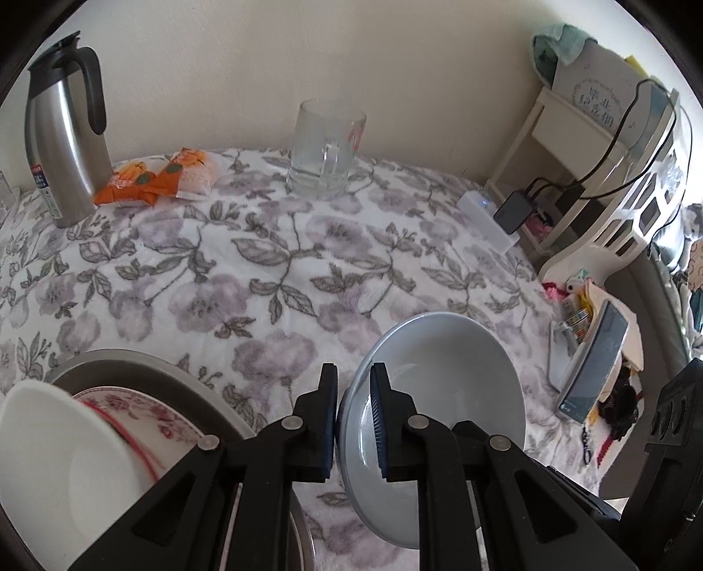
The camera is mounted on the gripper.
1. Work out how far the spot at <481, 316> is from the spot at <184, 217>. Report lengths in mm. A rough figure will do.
369
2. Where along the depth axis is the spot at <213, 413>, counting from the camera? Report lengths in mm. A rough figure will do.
132
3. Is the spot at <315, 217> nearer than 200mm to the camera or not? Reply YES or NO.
NO.
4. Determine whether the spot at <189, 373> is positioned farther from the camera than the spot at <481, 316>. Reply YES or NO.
NO.
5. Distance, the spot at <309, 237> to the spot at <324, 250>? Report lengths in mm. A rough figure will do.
23
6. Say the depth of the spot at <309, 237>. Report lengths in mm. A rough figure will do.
286
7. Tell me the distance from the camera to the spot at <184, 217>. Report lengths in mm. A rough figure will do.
258
